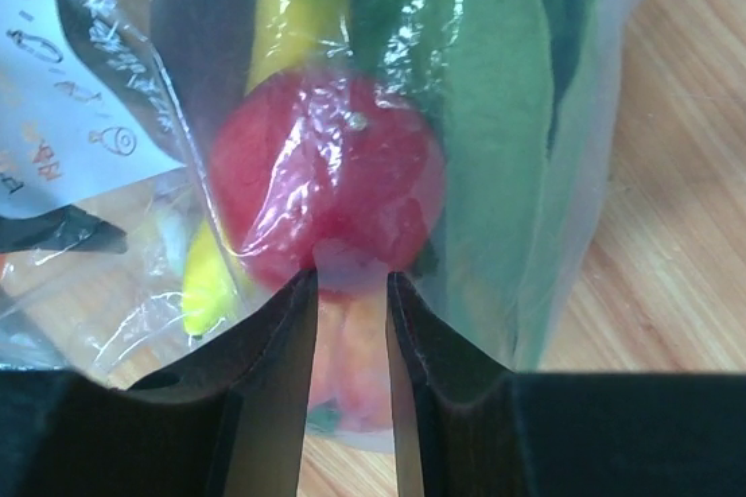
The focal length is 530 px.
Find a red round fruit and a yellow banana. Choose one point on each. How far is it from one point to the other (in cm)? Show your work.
Red round fruit: pixel (327, 175), depth ~ 14.1 cm
Yellow banana: pixel (300, 11), depth ~ 14.7 cm
Gap in the image plane ~ 4.7 cm
Depth gap = 14.7 - 14.1 = 0.6 cm
Straight-line distance = sqrt(gap in the image plane**2 + depth gap**2) = sqrt(4.7**2 + 0.6**2) = 4.7 cm
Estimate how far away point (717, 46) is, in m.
0.201
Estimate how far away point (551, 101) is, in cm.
15.2
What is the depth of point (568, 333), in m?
0.239
